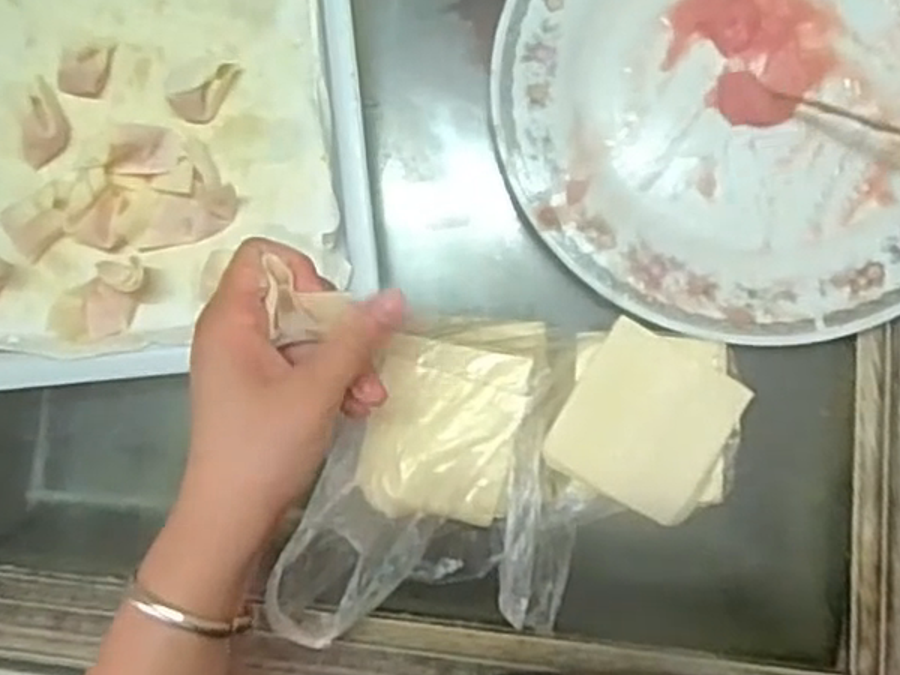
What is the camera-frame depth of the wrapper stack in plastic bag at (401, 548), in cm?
44.5
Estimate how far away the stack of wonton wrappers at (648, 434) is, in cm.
43.6
